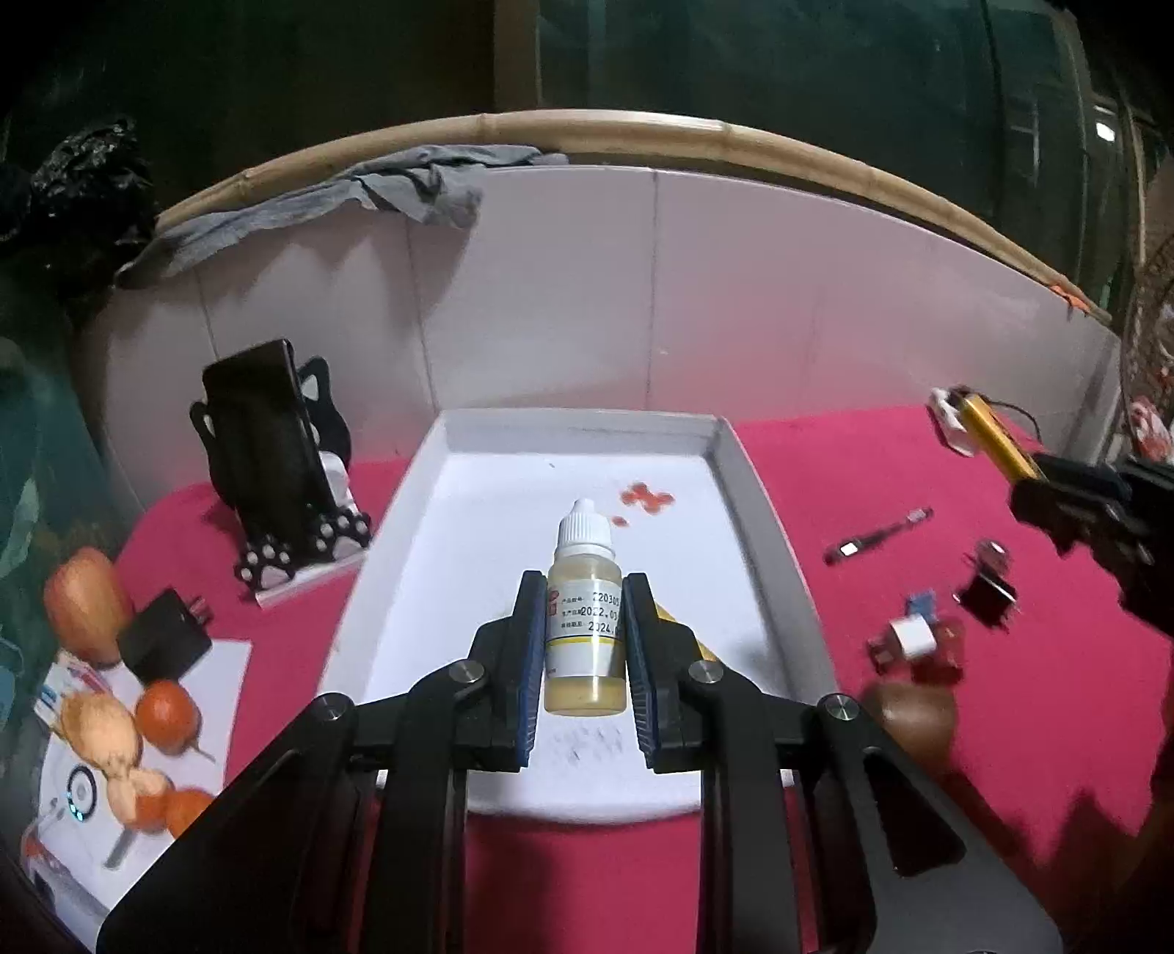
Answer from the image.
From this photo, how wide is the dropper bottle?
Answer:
0.018 metres.
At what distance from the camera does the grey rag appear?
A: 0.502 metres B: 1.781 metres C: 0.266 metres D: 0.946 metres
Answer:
C
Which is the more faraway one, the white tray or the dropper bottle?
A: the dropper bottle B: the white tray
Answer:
B
